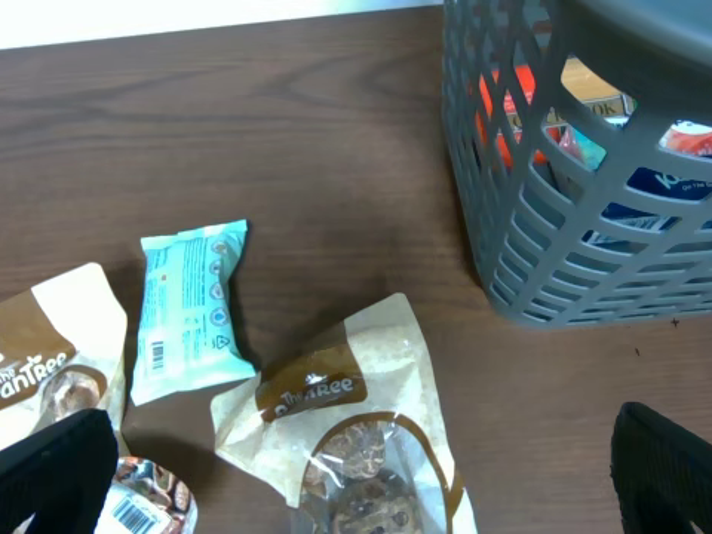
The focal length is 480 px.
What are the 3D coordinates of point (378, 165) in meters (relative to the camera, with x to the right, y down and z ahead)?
(0.020, -0.089, 0.424)

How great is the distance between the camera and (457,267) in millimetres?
378

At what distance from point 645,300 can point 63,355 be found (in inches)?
14.34

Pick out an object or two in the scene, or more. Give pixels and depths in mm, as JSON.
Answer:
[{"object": "cookie pouch", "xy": [353, 430], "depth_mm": 283}, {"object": "teal bar", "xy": [192, 303], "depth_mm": 332}]

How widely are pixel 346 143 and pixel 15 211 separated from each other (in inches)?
11.83

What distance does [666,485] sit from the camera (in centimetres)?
7.5

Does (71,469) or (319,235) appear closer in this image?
(71,469)

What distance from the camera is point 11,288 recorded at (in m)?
0.380

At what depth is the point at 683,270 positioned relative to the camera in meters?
0.218

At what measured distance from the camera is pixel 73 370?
301mm

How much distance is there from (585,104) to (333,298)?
0.249 meters

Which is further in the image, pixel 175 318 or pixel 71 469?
pixel 175 318

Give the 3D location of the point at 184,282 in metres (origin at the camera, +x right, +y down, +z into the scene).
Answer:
(-0.123, 0.011, 0.342)

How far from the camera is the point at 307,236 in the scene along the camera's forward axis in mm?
394

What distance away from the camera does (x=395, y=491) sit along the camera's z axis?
0.279m

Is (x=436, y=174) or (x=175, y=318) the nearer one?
(x=175, y=318)

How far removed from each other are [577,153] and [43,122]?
49.3cm

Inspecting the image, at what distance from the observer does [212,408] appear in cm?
33.2
